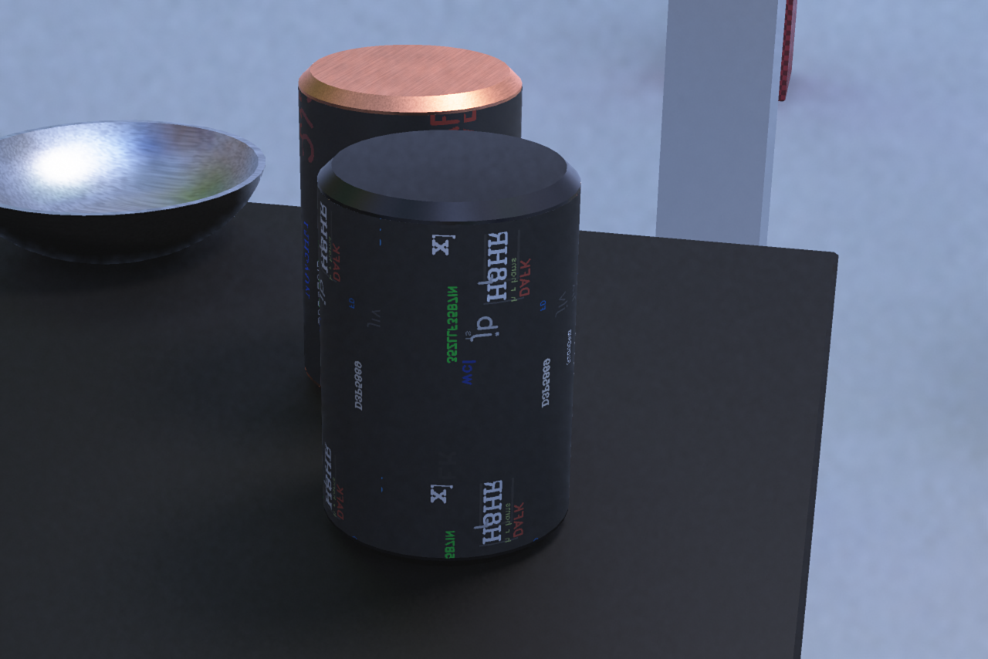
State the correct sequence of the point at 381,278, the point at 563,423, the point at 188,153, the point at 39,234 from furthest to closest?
the point at 188,153, the point at 39,234, the point at 563,423, the point at 381,278

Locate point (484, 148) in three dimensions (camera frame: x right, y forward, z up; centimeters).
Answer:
(-0.3, 53.5, 5.2)

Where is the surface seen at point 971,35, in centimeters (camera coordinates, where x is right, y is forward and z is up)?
(106.5, 415.4, 65.5)

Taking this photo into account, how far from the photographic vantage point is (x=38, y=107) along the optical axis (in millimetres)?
3496

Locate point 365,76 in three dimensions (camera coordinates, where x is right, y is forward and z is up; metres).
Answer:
(-0.042, 0.606, 0.082)

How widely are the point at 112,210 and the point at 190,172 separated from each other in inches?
1.49

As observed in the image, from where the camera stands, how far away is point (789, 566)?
1.760 feet

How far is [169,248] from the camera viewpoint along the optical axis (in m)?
0.737

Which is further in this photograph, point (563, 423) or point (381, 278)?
point (563, 423)

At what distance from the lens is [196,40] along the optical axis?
13.084 feet

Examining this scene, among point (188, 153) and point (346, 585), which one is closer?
point (346, 585)

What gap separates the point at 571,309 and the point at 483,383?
0.036 meters

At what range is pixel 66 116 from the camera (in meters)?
3.448

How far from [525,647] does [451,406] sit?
0.223 feet

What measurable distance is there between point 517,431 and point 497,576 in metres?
0.043

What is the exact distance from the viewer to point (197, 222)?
72.9cm

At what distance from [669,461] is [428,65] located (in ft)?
0.505

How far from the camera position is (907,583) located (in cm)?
193.5

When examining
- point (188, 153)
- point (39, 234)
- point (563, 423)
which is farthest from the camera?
point (188, 153)

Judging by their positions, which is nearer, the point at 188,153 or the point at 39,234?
the point at 39,234

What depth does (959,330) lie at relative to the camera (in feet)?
8.434

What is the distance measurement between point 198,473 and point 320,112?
0.121 meters

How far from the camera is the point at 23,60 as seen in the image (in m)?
3.809
